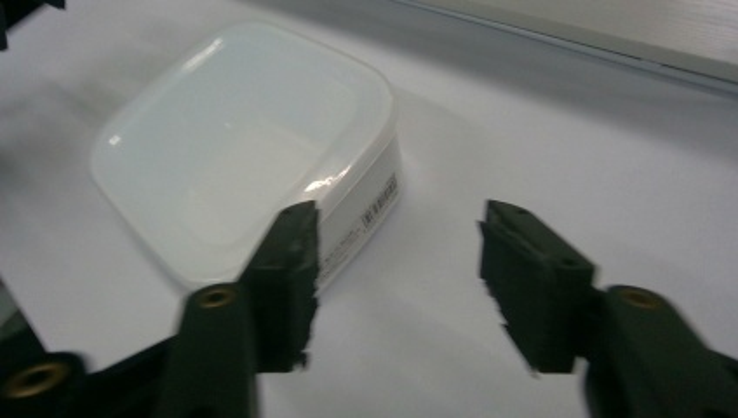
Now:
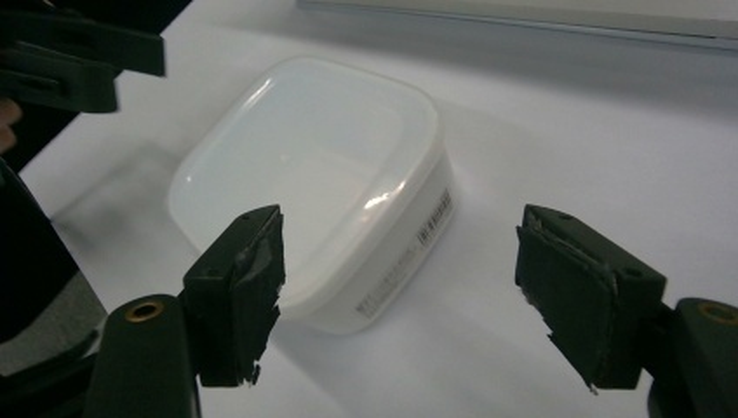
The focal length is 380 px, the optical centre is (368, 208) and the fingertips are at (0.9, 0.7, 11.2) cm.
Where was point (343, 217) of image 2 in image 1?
[285, 195]
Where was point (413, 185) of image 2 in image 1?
[360, 168]
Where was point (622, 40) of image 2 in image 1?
[565, 50]
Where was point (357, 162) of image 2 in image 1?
[304, 140]
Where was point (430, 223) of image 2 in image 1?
[375, 207]
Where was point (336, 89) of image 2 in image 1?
[290, 61]
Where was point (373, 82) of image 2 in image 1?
[329, 58]
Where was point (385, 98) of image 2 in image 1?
[339, 76]
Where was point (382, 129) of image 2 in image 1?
[332, 109]
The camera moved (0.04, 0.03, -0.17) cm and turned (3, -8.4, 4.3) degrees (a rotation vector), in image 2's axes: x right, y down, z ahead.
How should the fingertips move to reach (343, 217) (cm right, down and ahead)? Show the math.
Same point in image 1: (285, 195)
Lens distortion: small
Corrected for the turn = (285, 195) rotated by (-3, 8.4, -4.3) degrees = (342, 219)
Disparity in y = 219 − 217 = 2 px, too small to triangulate
Depth by eye ≈ 14.3 cm
Right of the camera = (x − centre x) × depth / focal length = (343 − 368) × 14.3 / 380 = -0.9 cm
Down from the camera = (y − centre y) × depth / focal length = (217 − 208) × 14.3 / 380 = 0.3 cm
From the fingertips = (right, down, depth) − fingertips = (-0.9, 0.3, 14.3) − (0.9, 0.7, 11.2) = (-1.8, -0.4, 3.1) cm
Between the fingers? no
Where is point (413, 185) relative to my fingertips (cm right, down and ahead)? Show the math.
Same point in image 1: (360, 168)
Lens distortion: small
Corrected for the turn = (360, 168) rotated by (-3, 8.4, -4.3) degrees = (414, 186)
Disparity in x = 414 − 413 = 1 px, too small to triangulate
Depth by eye ≈ 14.3 cm
Right of the camera = (x − centre x) × depth / focal length = (413 − 368) × 14.3 / 380 = 1.7 cm
Down from the camera = (y − centre y) × depth / focal length = (185 − 208) × 14.3 / 380 = -0.9 cm
From the fingertips = (right, down, depth) − fingertips = (1.7, -0.9, 14.3) − (0.9, 0.7, 11.2) = (0.8, -1.6, 3.1) cm
Between the fingers? no
